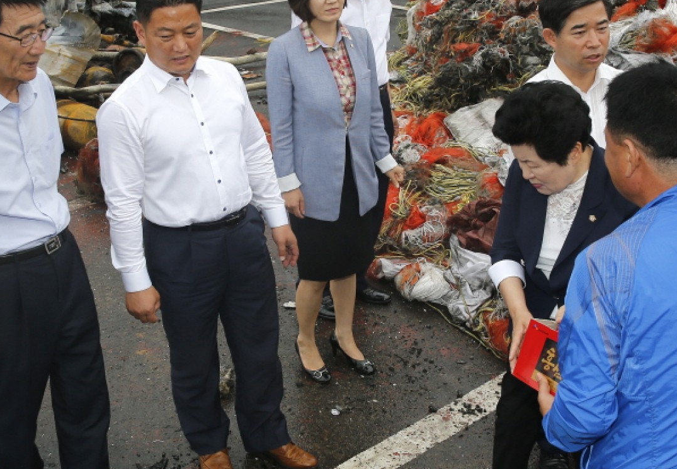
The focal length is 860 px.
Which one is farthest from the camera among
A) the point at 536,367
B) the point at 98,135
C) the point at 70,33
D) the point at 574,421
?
the point at 70,33

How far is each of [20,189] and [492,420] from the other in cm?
241

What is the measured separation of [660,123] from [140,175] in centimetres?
199

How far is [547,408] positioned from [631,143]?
80cm

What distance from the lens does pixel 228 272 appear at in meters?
3.52

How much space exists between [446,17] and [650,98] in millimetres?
5569

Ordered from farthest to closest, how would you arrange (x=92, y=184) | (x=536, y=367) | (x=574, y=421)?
(x=92, y=184), (x=536, y=367), (x=574, y=421)

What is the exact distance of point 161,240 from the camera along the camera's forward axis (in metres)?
3.43

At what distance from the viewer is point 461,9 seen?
7314 mm

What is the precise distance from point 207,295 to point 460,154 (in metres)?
3.04

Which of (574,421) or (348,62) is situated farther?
(348,62)

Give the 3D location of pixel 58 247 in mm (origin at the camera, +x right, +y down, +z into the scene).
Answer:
(-1039, 51, 3267)

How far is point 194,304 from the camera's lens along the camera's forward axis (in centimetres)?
349

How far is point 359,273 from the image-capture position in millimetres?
4968

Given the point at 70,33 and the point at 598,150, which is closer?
the point at 598,150

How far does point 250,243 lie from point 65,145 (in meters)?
5.03

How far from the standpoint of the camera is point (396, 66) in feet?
27.3

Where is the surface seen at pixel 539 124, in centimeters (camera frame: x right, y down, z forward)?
(66, -36, 282)

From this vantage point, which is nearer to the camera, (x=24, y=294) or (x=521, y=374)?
(x=521, y=374)

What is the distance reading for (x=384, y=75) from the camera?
5147mm

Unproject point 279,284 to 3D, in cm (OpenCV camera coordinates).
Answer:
(-38, 33, 560)

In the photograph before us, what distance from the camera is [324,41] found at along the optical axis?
13.2ft

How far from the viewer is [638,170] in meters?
2.04
